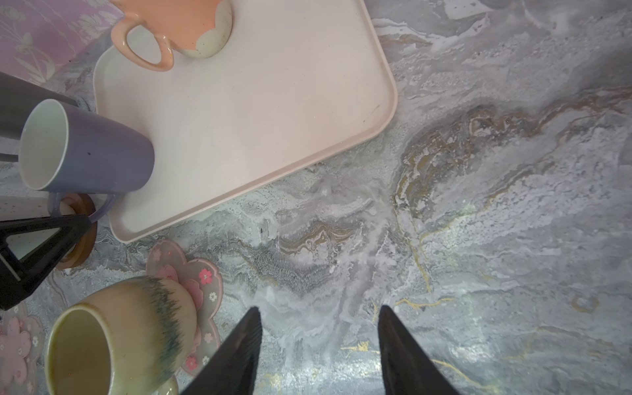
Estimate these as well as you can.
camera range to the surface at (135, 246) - 29.8 cm
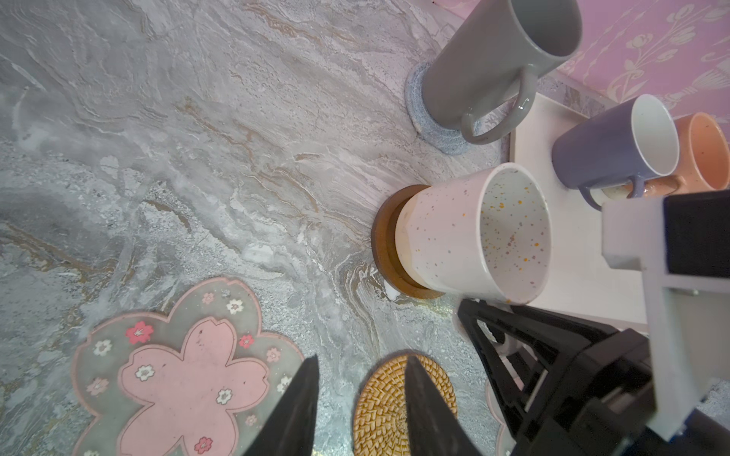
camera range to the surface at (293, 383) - 7.8 cm
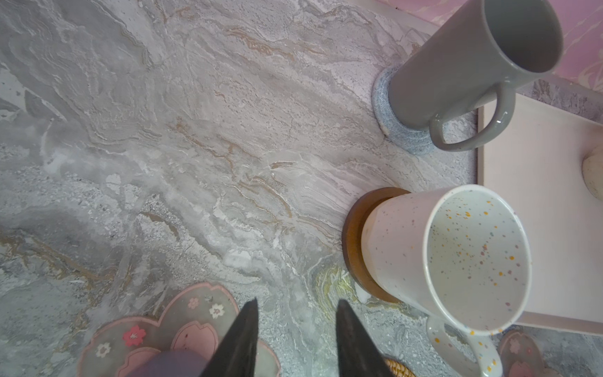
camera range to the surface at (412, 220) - 16.4 cm
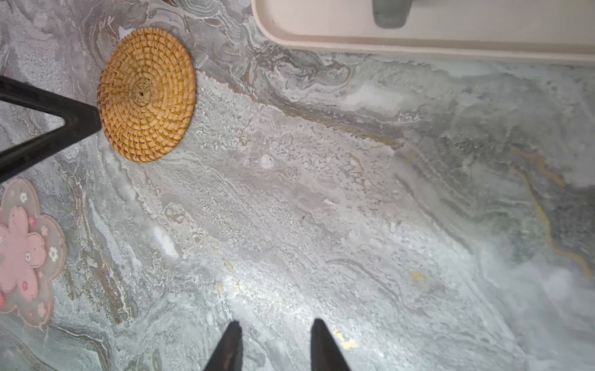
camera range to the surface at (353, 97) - 17.7 cm
